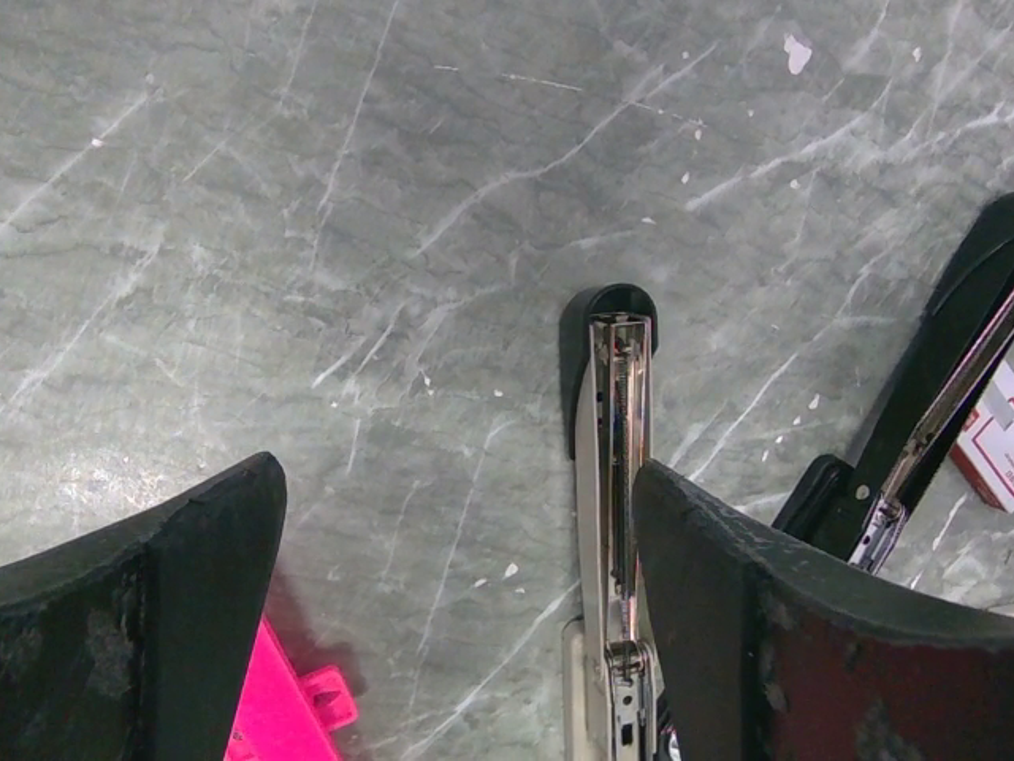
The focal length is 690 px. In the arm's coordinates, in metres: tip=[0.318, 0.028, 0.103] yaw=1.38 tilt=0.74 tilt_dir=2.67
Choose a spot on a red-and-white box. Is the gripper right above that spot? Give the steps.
Red-and-white box: at (1006, 451)
Where the gripper would land: (400, 384)
Error right in the picture ≈ 0.268 m
Error up in the picture ≈ -0.036 m
Picture right, in the arm's axes = (cos(yaw), sin(yaw)) = (cos(1.38), sin(1.38)) = (0.190, 0.982)
Picture up, in the arm's axes = (-sin(yaw), cos(yaw)) = (-0.982, 0.190)
Move = error right × picture right + error up × picture up = 0.268 × (0.190, 0.982) + (-0.036) × (-0.982, 0.190) = (0.086, 0.256) m
Target = tip + move = (0.318, 0.028) + (0.086, 0.256) = (0.404, 0.284) m
Distance to move = √(0.086² + 0.256²) = 0.270 m
Lined up (within 0.02 m)? 0.270 ≥ 0.02, so no
